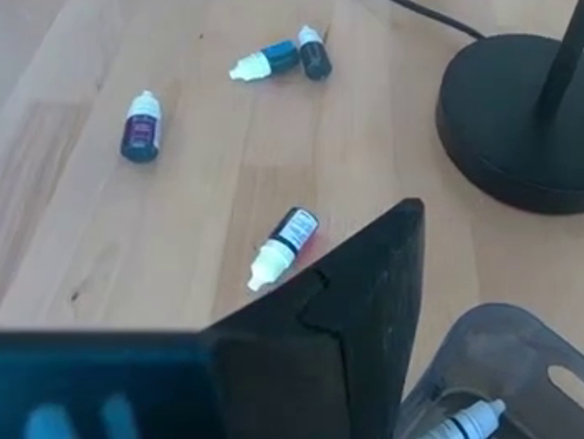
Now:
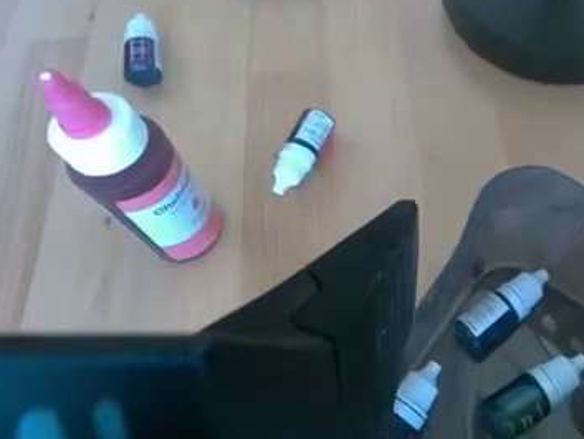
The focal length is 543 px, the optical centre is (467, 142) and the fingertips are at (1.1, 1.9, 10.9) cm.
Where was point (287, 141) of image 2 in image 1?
[269, 237]
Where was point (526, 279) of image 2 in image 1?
[483, 407]
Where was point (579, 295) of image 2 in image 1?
[533, 430]
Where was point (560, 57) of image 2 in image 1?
[538, 185]
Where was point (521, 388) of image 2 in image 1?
out of view
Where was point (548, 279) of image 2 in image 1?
[504, 410]
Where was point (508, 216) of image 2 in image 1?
[480, 340]
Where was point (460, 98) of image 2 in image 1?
[441, 215]
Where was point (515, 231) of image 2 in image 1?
[483, 355]
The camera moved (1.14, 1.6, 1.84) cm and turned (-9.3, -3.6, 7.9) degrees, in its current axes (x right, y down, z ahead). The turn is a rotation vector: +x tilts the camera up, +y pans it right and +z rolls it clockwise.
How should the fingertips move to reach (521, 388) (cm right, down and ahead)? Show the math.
Match in image 1: out of view, so can't triangulate
Estimated depth ≈ 21.5 cm
Right of the camera = (x - centre x) × depth / focal length = (521 - 467) × 21.5 / 543 = 2.1 cm
Down from the camera = (y - centre y) × depth / focal length = (388 - 142) × 21.5 / 543 = 9.7 cm
Offset = (right, down, depth) - fingertips = (2.1, 9.7, 21.5) - (1.1, 1.9, 10.9) = (1.0, 7.8, 10.6) cm
Between the fingers? no
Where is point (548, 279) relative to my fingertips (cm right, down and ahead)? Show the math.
Match in image 1: (504, 410)
Lens distortion: small, but the point shifts too little to triangulate reliably
Estimated depth ≈ 25.2 cm
Right of the camera = (x - centre x) × depth / focal length = (548 - 467) × 25.2 / 543 = 3.8 cm
Down from the camera = (y - centre y) × depth / focal length = (279 - 142) × 25.2 / 543 = 6.4 cm
Offset = (right, down, depth) - fingertips = (3.8, 6.4, 25.2) - (1.1, 1.9, 10.9) = (2.7, 4.5, 14.3) cm
Between the fingers? no
